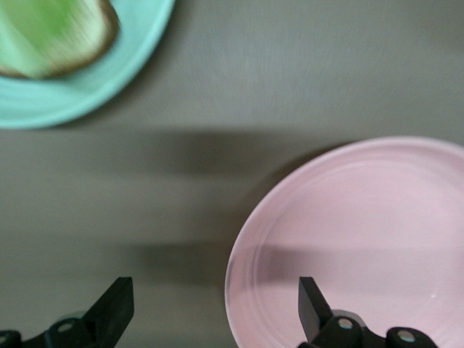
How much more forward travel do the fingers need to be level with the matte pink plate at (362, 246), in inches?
1.2 inches.

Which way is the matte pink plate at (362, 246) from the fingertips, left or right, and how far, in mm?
Approximately 100 millimeters right.

